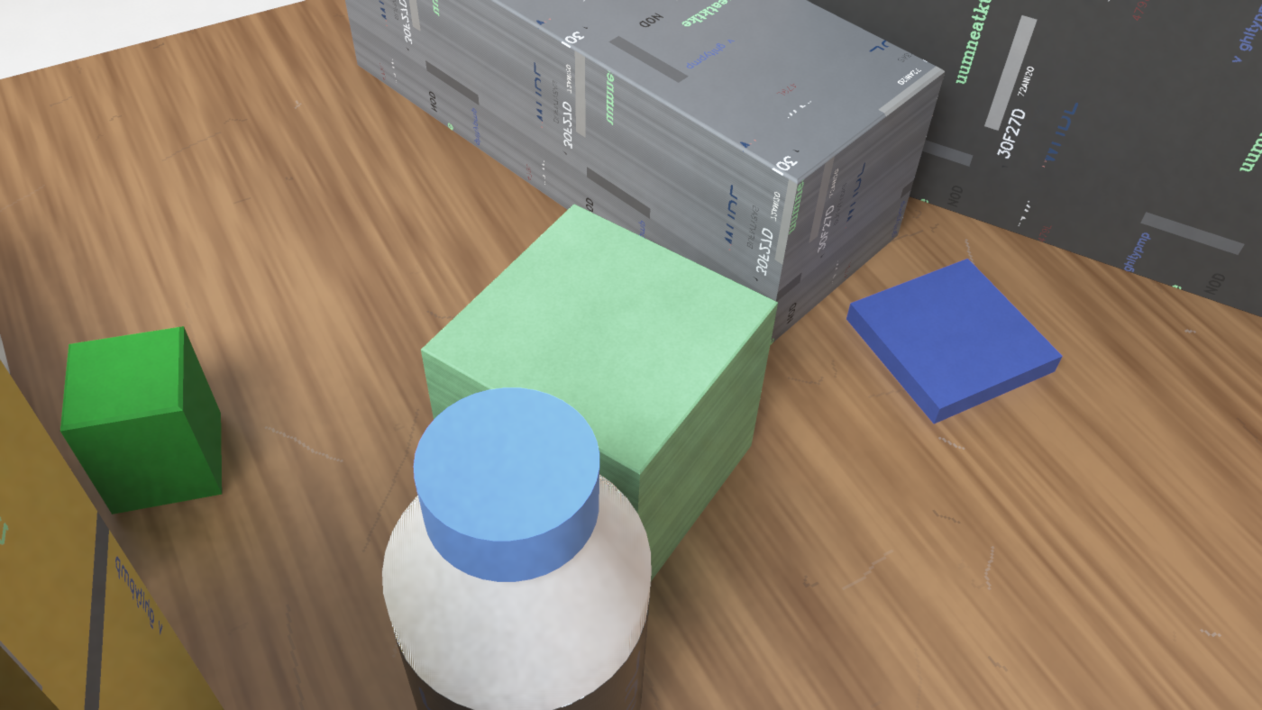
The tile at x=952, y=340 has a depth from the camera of 334 mm.
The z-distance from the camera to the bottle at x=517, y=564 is 177 mm.
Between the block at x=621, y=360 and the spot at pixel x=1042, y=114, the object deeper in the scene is the spot at pixel x=1042, y=114.
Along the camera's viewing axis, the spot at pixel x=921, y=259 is 366 mm out.
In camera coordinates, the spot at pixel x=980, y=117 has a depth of 350 mm.
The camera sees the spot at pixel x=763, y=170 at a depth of 294 mm.
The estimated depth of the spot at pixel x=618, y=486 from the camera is 245 mm.
